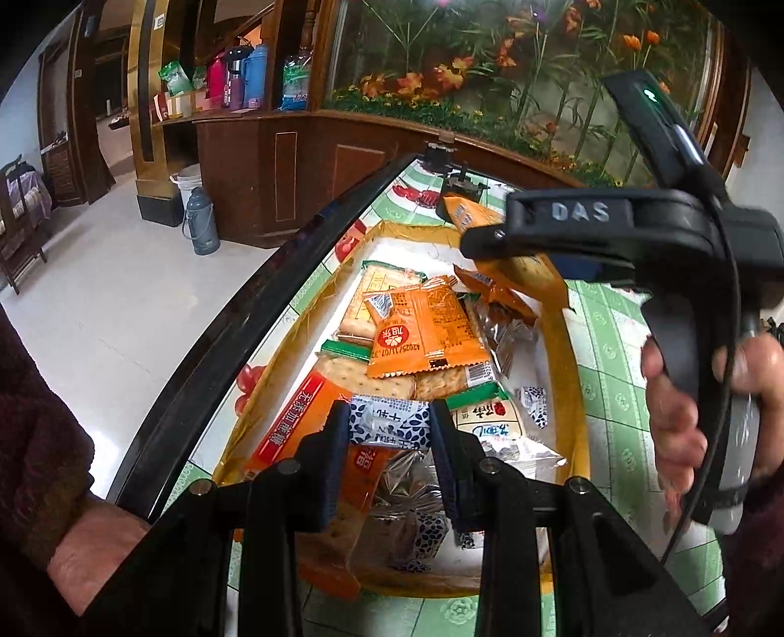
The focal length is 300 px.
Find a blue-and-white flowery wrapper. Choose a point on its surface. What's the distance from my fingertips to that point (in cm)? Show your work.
Where the fingertips would meet: pixel (388, 407), depth: about 13.1 cm
Blue-and-white flowery wrapper: pixel (390, 424), depth: about 11.6 cm
Forward = object depth - fingertip depth = 11.6 - 13.1 = -1.5 cm
Right of the fingertips: about 0.1 cm
Down from the fingertips: about 0.3 cm
Total distance = sqrt(forward^2 + right^2 + down^2) = sqrt((-1.5)^2 + 0.1^2 + 0.3^2) = 1.5 cm
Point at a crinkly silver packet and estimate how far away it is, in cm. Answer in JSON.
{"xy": [408, 484], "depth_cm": 14.1}
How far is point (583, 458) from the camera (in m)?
0.139
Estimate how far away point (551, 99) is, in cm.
87.1
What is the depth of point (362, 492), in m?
0.112
